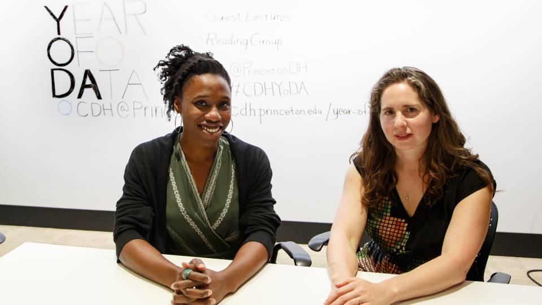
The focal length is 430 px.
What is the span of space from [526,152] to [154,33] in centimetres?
295

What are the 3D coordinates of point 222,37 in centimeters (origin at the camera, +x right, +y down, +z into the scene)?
(-37, -88, 331)

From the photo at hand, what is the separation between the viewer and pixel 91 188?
3.73 meters

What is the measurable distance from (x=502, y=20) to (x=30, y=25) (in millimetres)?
3632

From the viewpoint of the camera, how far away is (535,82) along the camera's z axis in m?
3.04

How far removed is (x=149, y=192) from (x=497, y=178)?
2634mm

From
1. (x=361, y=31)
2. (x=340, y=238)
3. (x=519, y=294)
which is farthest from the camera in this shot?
(x=361, y=31)

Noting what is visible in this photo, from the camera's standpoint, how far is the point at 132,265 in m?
1.47

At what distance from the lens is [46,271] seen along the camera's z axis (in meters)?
1.46

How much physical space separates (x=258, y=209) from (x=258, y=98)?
5.70ft

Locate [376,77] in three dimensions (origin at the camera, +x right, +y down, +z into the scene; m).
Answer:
(0.78, -0.56, 3.20)

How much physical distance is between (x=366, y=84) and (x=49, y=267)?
2.45 meters

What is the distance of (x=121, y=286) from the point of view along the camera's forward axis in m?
1.38

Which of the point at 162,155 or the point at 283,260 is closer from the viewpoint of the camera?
the point at 162,155

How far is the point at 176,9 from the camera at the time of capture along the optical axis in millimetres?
3330

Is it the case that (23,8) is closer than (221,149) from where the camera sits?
No

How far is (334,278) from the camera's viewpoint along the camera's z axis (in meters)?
1.39

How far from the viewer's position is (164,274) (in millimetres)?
1374

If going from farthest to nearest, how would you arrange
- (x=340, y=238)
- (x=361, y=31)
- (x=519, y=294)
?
(x=361, y=31) > (x=340, y=238) > (x=519, y=294)

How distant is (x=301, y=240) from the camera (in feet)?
11.6

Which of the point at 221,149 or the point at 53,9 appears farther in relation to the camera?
the point at 53,9

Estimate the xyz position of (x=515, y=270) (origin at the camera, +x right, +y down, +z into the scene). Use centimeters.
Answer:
(176, 85, 310)

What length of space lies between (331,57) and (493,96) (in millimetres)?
1196
